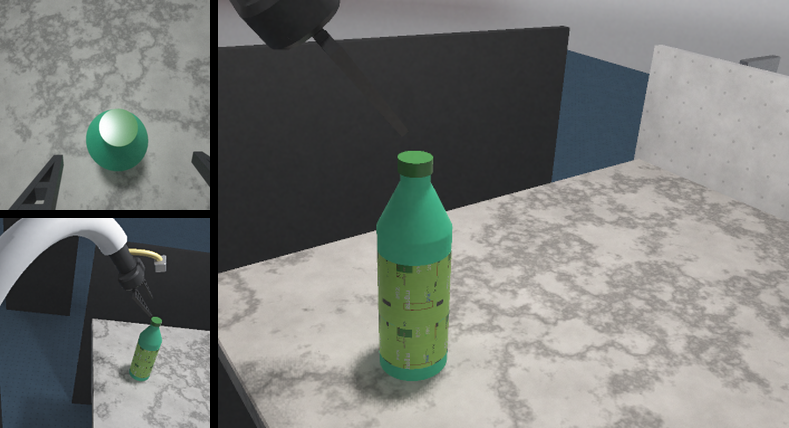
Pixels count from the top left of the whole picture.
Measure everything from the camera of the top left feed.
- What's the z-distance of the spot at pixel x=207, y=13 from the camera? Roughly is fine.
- ~45 cm
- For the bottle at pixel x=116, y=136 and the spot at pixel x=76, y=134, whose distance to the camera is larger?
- The spot at pixel x=76, y=134
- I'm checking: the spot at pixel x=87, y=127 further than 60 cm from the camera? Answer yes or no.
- No
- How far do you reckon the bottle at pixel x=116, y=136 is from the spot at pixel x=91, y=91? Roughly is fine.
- ~26 cm
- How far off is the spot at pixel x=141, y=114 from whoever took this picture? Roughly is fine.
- ~38 cm
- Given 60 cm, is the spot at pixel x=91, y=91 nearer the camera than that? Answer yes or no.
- Yes
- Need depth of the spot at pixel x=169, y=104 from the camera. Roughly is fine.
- ~39 cm
